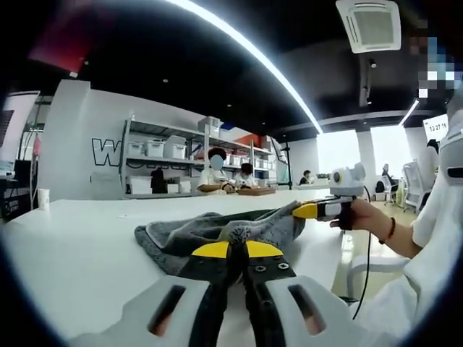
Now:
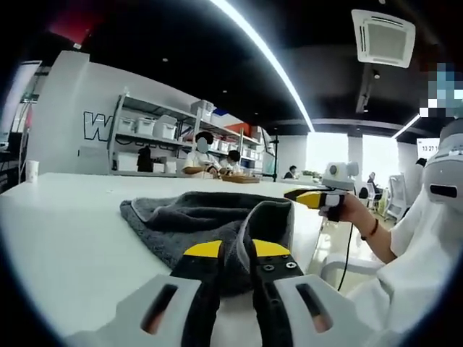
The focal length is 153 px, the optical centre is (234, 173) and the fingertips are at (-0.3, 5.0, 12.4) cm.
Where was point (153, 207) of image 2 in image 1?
[168, 231]
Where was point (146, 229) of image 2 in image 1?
[162, 254]
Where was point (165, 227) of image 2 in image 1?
[181, 251]
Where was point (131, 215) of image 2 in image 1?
[146, 241]
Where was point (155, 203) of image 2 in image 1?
[170, 226]
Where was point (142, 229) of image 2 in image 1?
[158, 254]
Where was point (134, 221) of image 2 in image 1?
[150, 247]
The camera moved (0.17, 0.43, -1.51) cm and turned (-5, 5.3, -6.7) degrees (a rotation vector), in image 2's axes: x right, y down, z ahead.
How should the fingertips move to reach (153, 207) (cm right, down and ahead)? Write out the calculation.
In image 1: (168, 231)
Lens distortion: too large to triangulate
Depth by eye ≈ 28.5 cm
Right of the camera ≈ -16.9 cm
Down from the camera ≈ 7.3 cm
Offset = (right, down, depth) - fingertips = (-16.9, 7.3, 28.5) - (-0.3, 5.0, 12.4) = (-16.6, 2.3, 16.1) cm
Between the fingers? no
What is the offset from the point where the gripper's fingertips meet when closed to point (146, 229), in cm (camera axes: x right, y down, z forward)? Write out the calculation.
In image 1: (162, 254)
Lens distortion: too large to triangulate
Depth by eye ≈ 19.5 cm
Right of the camera ≈ -13.4 cm
Down from the camera ≈ 8.6 cm
Offset = (right, down, depth) - fingertips = (-13.4, 8.6, 19.5) - (-0.3, 5.0, 12.4) = (-13.1, 3.6, 7.1) cm
Between the fingers? no
